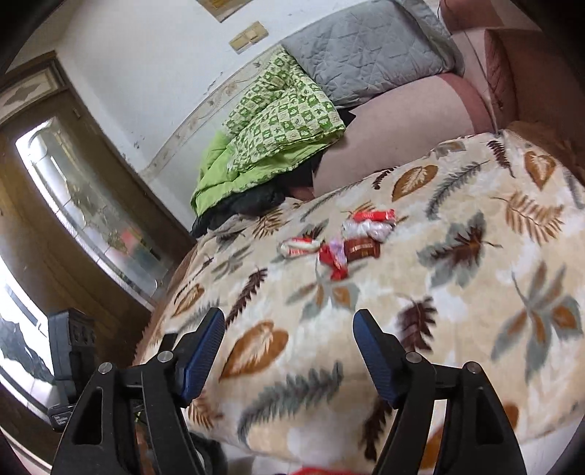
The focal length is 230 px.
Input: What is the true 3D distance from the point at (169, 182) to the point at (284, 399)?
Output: about 55.7 in
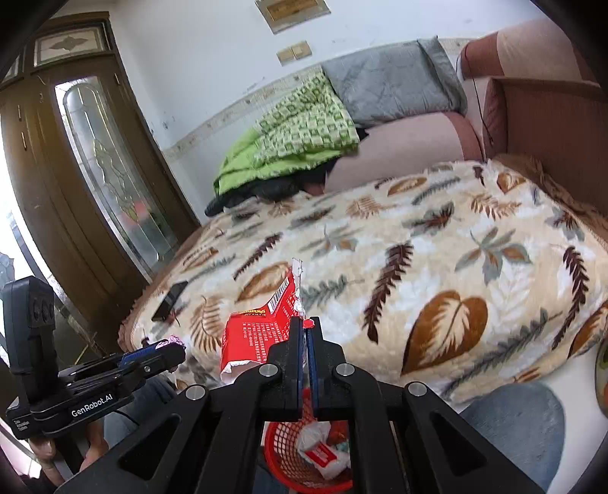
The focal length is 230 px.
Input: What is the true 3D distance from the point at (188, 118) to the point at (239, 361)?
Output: about 61.7 in
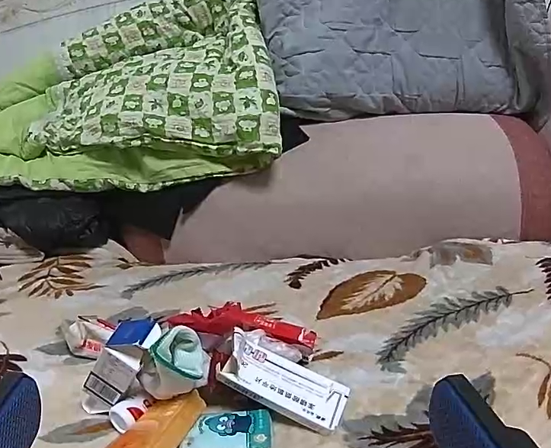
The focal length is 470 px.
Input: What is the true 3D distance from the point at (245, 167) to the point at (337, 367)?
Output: about 15.5 in
